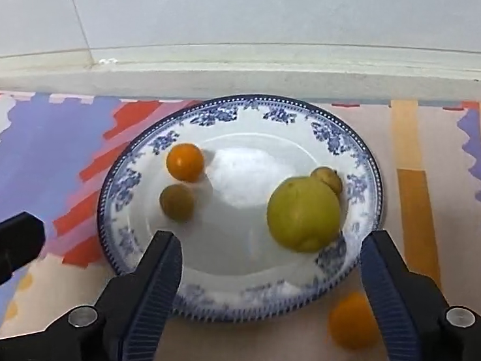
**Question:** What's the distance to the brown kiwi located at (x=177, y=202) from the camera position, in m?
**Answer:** The depth is 0.285 m.

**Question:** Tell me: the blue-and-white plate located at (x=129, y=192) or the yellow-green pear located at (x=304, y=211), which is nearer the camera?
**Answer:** It looks like the yellow-green pear is nearer.

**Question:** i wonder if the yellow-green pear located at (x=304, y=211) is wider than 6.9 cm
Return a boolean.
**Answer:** false

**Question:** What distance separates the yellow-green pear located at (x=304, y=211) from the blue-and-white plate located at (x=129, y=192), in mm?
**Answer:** Approximately 150 mm.

